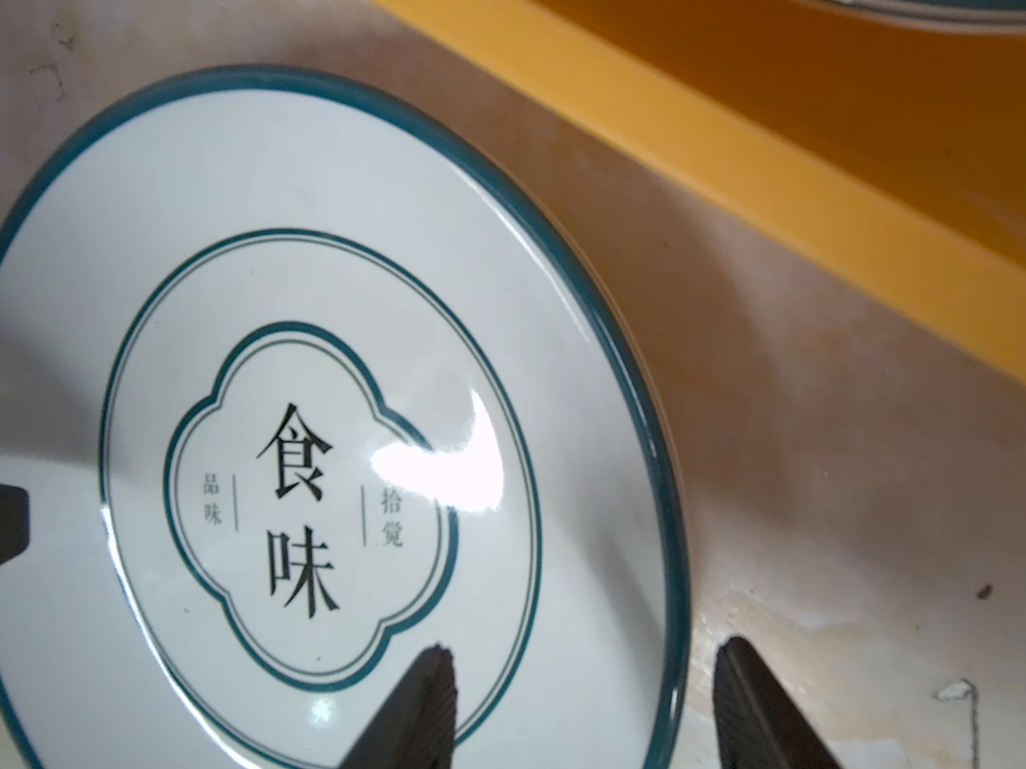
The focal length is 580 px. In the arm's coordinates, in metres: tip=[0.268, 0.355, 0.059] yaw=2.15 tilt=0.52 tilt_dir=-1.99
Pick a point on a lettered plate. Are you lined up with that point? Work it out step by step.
Lettered plate: pixel (302, 385)
Going straight down, the gripper lands at: (618, 594)
Offset right in the picture ~ -0.080 m
Offset up in the picture ~ 0.039 m
Picture right, in the arm's axes = (cos(yaw), sin(yaw)) = (cos(2.15), sin(2.15)) = (-0.547, 0.837)
Picture up, in the arm's axes = (-sin(yaw), cos(yaw)) = (-0.837, -0.547)
Move = offset right * picture right + offset up * picture up = -0.080 * (-0.547, 0.837) + 0.039 * (-0.837, -0.547) = (0.011, -0.088) m
Target = tip + move = (0.268, 0.355) + (0.011, -0.088) = (0.279, 0.267) m
Distance to move = sqrt(0.011**2 + (-0.088)**2) = 0.089 m
Lined up (within 0.02 m)? 0.089 >= 0.02, so no
